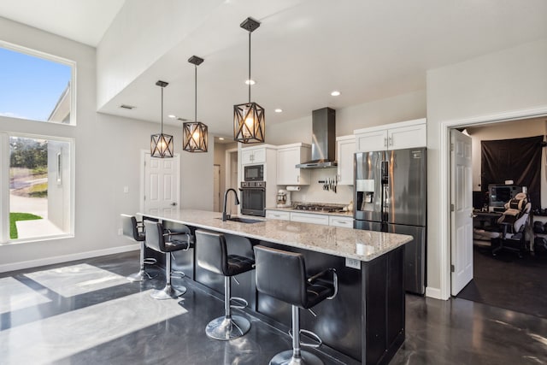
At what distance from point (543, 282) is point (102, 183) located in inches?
277

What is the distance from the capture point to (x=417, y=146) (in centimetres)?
328

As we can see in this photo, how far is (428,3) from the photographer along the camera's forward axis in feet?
6.68

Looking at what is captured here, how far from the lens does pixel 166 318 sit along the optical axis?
2.65 metres

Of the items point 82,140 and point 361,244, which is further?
point 82,140

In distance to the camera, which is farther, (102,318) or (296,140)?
(296,140)

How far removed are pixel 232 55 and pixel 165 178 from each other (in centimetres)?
381

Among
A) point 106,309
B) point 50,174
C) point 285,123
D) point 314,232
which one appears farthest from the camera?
point 285,123

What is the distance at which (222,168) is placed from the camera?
348 inches

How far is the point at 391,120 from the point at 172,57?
10.6 feet

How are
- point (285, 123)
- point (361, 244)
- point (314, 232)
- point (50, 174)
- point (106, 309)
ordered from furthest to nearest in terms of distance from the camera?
1. point (285, 123)
2. point (50, 174)
3. point (106, 309)
4. point (314, 232)
5. point (361, 244)

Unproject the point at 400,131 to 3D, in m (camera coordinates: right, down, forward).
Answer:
(1.62, -0.65, 3.44)

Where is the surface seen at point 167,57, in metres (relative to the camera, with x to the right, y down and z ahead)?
(-1.11, -1.31, 2.84)

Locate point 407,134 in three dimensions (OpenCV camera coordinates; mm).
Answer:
(1675, -600, 3383)

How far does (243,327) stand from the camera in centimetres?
241

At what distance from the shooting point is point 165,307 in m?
2.89

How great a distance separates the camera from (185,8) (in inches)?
94.8

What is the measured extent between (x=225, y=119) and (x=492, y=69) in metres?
4.23

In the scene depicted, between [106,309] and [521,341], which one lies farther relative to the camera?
[106,309]

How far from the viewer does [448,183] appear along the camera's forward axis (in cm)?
311

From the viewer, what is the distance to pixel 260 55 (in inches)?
111

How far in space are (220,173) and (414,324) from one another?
7.21m

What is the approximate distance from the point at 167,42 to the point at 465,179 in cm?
388
